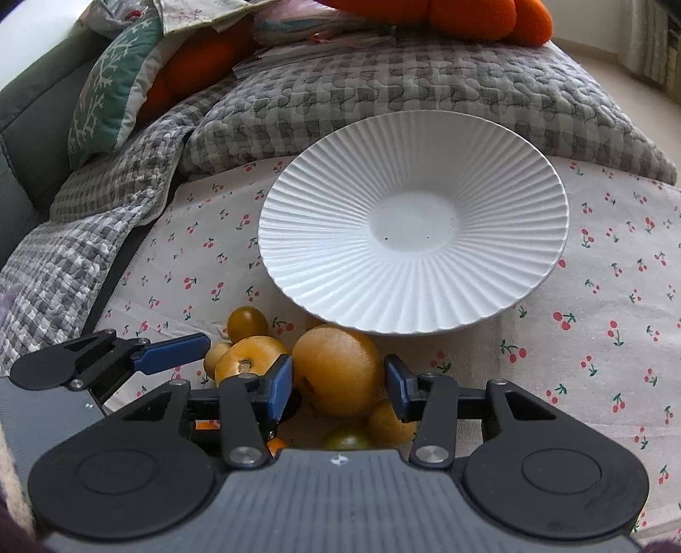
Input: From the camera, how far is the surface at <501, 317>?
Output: Approximately 0.172 meters
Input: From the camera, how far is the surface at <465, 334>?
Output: Approximately 0.174 meters
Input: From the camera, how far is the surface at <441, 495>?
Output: Approximately 0.045 meters
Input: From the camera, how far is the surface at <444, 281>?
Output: Approximately 0.173 meters
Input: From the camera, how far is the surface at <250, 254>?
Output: Approximately 0.265 meters
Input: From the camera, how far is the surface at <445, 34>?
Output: Approximately 0.283 meters
